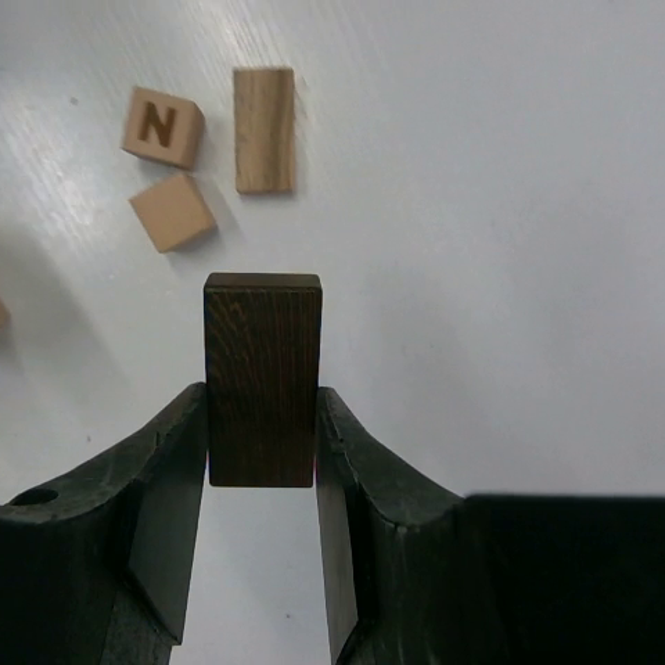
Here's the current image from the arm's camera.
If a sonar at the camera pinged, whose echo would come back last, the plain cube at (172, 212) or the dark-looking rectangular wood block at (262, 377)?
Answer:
the plain cube
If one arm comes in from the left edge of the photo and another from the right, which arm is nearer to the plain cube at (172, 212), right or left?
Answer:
left
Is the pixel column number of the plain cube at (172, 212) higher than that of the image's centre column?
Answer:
no
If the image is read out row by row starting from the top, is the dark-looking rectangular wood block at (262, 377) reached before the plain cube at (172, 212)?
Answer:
no
